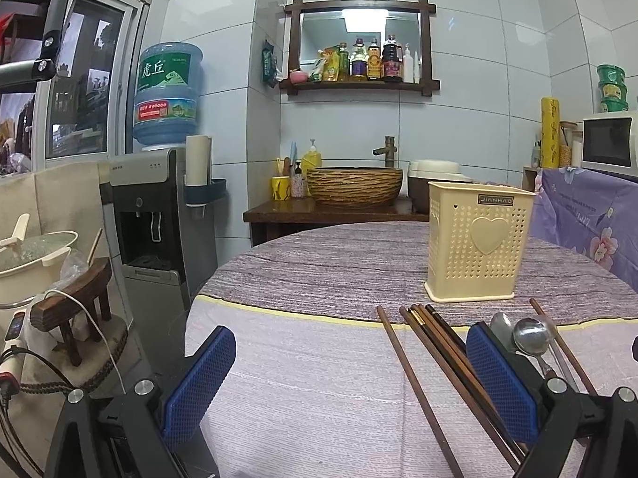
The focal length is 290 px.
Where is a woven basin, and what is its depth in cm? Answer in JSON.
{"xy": [354, 187], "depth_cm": 98.6}
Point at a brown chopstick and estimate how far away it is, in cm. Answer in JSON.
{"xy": [429, 415], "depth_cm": 19.2}
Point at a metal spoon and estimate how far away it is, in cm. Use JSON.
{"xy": [531, 336], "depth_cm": 25.3}
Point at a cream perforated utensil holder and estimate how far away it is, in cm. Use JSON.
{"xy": [479, 224], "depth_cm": 33.5}
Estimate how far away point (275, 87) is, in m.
1.208
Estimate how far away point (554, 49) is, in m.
1.008
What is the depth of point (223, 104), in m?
0.945
